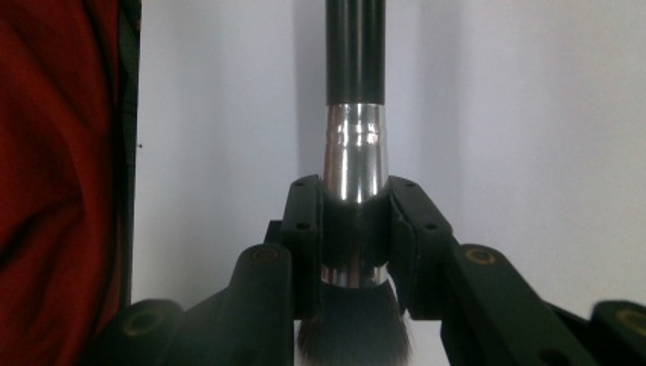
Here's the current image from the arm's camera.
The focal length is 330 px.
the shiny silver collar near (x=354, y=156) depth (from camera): 7.5 cm
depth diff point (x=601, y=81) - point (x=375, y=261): 6.7 cm
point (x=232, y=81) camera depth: 16.1 cm
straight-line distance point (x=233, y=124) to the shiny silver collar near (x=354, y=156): 10.1 cm
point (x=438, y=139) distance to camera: 15.3 cm
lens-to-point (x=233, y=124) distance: 16.0 cm
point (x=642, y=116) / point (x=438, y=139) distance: 8.9 cm
